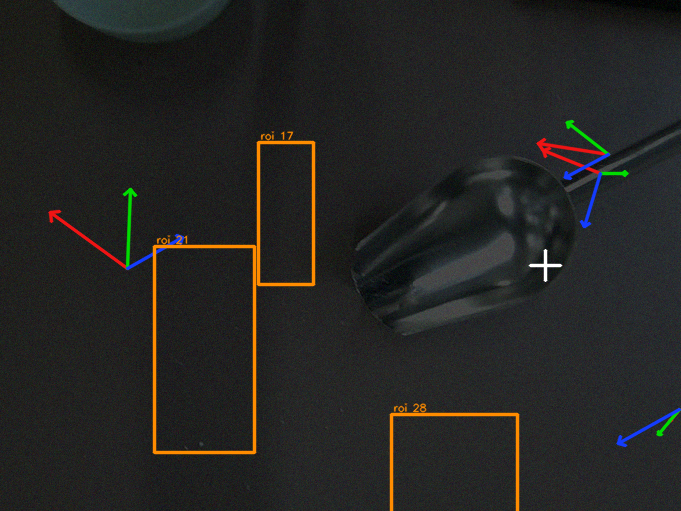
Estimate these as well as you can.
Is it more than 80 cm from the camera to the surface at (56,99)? nope
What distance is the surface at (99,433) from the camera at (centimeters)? 33.3 cm
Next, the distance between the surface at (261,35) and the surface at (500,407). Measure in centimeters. 30.9 cm
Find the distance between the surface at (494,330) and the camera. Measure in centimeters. 34.2 cm
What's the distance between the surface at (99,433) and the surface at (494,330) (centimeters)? 27.9 cm
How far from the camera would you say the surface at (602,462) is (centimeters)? 34.0 cm
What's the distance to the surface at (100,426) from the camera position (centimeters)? 33.3 cm
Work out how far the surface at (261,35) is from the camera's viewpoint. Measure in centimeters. 34.8 cm
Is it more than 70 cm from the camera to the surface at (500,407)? nope
